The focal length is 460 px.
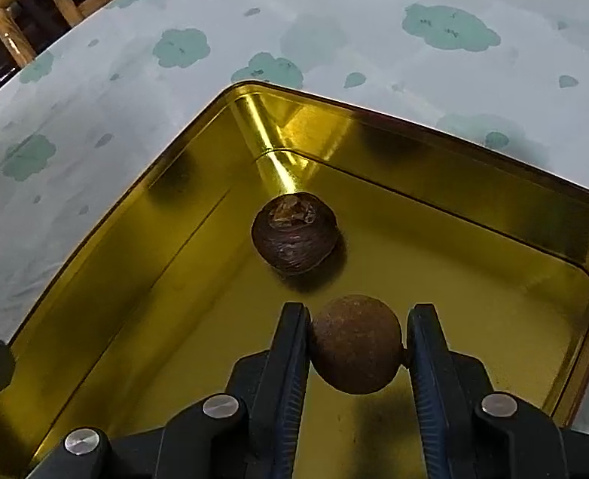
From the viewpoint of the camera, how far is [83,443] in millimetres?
72

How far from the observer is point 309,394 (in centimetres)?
16.8

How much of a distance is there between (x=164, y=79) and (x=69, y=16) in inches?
21.73

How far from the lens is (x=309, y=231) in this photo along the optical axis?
183 mm

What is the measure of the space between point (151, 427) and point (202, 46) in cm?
26.4

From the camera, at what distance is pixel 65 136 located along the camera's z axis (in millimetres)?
316

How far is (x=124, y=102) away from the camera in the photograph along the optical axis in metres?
0.32

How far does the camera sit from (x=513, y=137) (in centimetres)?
20.1

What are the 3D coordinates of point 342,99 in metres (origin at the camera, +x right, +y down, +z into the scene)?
(0.026, -0.077, 0.247)

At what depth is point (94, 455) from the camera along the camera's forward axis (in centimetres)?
7.0

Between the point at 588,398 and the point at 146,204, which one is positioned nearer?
the point at 588,398

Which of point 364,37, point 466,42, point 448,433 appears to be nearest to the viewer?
point 448,433

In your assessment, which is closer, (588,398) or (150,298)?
(588,398)

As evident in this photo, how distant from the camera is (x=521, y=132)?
20.1 cm

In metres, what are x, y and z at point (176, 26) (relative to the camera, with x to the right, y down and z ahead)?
(-0.105, -0.177, 0.357)

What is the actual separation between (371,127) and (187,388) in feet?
0.42

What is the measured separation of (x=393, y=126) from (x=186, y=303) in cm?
11.8

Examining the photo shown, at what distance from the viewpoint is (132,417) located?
18.3 centimetres

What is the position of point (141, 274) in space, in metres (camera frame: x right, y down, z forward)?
(-0.071, 0.017, 0.206)

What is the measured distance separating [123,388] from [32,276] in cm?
10.8

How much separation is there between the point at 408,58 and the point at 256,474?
0.796ft

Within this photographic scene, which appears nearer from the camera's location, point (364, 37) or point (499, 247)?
point (499, 247)

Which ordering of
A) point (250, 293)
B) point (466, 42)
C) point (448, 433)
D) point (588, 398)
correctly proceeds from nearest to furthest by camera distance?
point (448, 433) → point (588, 398) → point (250, 293) → point (466, 42)
